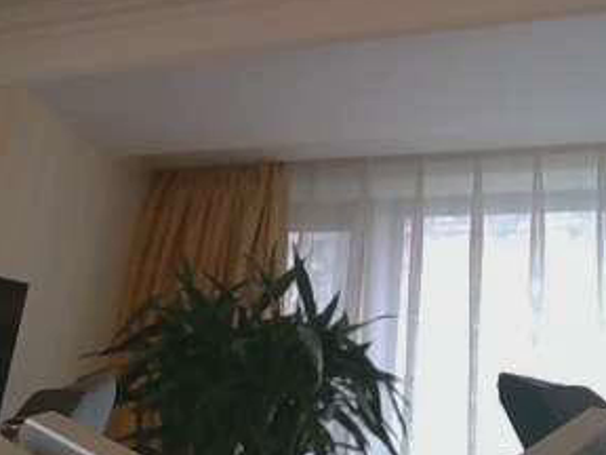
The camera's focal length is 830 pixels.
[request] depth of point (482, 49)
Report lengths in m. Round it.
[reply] approx. 1.95 meters
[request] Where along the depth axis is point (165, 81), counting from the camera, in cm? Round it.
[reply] approx. 222 centimeters
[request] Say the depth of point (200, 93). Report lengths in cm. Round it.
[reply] approx. 228 centimeters
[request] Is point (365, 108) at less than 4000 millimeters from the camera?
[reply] yes
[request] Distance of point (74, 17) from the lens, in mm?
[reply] approx. 2262 millimeters
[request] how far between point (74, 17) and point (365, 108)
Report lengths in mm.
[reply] approx. 847 millimeters
